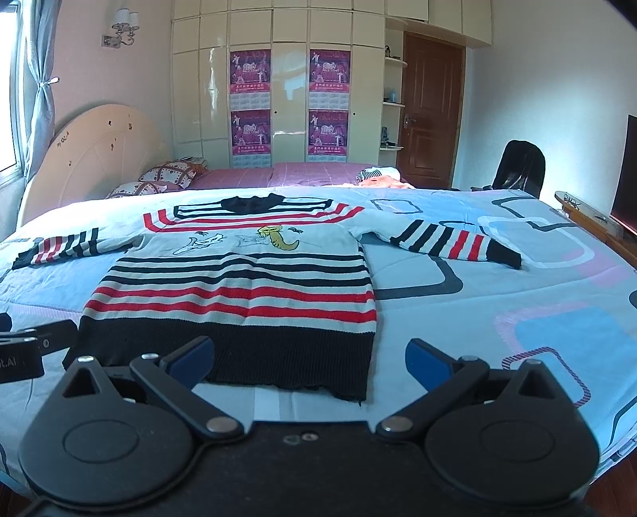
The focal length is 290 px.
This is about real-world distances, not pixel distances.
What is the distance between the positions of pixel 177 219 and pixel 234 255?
0.251 meters

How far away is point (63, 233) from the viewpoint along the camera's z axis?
0.569m

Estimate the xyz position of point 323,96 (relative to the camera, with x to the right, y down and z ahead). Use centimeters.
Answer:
(12.3, -169.8, 253.4)

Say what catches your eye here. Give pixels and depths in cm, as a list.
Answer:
- bed [498, 302]: 38.5 cm
- striped sweater [239, 286]: 40.1 cm

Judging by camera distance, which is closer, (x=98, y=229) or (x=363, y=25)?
(x=98, y=229)

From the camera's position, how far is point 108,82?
133.9cm

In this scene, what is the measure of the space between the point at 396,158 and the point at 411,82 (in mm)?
1010

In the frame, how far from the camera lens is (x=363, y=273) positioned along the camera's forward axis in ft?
1.452

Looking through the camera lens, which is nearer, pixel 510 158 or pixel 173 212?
pixel 173 212

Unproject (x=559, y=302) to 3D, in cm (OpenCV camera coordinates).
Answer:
(42.8, 5.5, 37.7)

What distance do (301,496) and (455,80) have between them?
417.9cm

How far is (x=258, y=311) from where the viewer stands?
1.198ft

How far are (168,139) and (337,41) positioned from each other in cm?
189.7

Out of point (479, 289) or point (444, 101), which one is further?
point (444, 101)

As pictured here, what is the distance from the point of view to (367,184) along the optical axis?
1685mm

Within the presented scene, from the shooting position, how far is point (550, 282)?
0.426 meters

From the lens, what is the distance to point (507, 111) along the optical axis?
234.9cm

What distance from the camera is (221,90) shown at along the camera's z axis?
7.823ft
